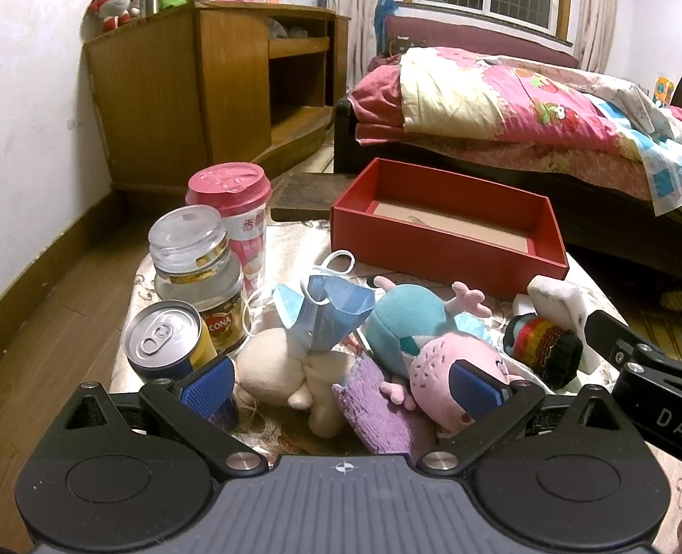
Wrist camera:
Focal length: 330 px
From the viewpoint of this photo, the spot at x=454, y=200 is 0.50m away.
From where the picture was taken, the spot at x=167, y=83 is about 0.65m away.
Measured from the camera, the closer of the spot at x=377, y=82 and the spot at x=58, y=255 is the spot at x=377, y=82.
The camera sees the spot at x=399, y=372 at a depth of 0.25m.
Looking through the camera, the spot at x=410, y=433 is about 0.22m away.
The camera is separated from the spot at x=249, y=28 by 0.72m.
